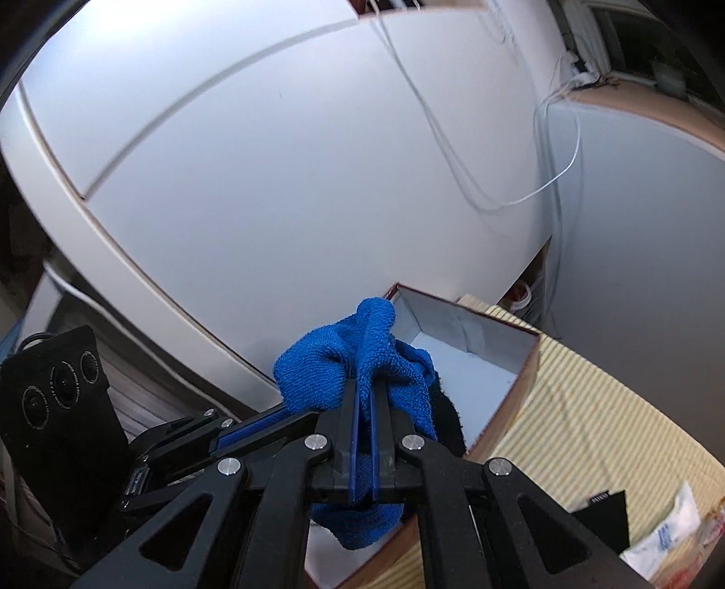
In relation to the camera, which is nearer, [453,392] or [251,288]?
[251,288]

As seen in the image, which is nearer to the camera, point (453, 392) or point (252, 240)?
point (252, 240)

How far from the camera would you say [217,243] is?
0.670 feet

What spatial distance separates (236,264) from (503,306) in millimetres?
597

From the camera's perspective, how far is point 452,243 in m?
0.361

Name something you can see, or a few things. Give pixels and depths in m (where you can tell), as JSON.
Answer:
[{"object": "pale yellow striped cloth", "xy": [589, 408], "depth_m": 0.216}, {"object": "white printed packet", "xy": [666, 539]}, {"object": "open box", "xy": [521, 376], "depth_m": 0.199}]

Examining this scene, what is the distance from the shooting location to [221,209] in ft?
0.636

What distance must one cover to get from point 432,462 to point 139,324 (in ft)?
0.782

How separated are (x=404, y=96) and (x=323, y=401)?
0.294 metres

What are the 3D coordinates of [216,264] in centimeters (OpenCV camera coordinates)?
(-12.6, -4.2, 21.2)

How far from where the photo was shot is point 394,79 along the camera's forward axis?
209 millimetres

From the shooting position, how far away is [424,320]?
365 mm

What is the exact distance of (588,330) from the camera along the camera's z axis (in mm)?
601

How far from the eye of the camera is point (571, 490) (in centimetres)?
17.6

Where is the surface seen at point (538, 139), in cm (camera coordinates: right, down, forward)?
(32.1, -32.2, 36.6)

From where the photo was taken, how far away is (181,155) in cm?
15.4

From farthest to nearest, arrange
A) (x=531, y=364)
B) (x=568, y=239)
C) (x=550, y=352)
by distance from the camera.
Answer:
(x=568, y=239) → (x=550, y=352) → (x=531, y=364)

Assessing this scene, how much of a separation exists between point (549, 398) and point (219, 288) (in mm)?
352
